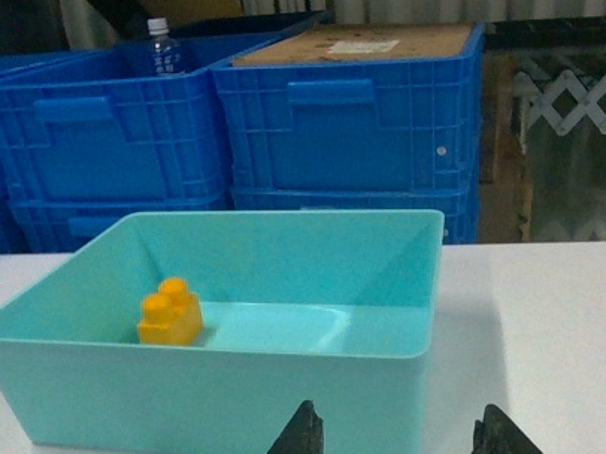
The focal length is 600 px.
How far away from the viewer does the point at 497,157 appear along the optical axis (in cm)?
107.3

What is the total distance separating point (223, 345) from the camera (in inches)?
21.03

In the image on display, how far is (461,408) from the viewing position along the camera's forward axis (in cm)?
42.8

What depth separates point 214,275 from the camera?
1.963 ft

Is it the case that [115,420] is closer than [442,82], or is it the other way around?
[115,420]

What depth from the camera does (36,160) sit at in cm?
81.5

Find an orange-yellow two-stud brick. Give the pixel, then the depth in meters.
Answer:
[170, 315], 0.511 meters

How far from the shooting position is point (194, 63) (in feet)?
3.577

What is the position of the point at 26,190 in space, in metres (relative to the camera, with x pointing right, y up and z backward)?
(-0.372, 0.047, -0.840)

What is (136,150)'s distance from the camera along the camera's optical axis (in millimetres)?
774

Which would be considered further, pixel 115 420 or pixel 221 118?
pixel 221 118

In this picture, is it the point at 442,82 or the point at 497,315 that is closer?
the point at 497,315

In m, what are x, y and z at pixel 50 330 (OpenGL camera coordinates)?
(-0.200, -0.083, -0.481)

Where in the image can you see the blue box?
(215, 409)

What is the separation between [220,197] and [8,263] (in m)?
0.283

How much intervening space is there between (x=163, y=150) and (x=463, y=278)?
0.399 meters

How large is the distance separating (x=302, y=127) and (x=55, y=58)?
557 millimetres

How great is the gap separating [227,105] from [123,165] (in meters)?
0.155

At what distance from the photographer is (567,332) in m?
0.504
